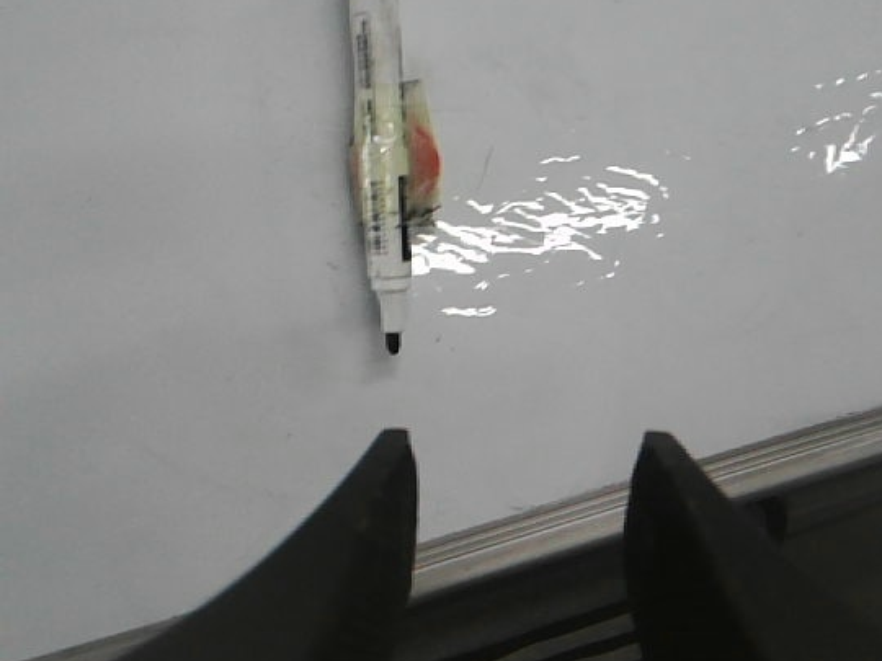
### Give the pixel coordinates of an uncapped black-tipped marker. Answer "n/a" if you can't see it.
[378, 128]

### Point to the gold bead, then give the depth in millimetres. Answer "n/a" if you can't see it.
n/a

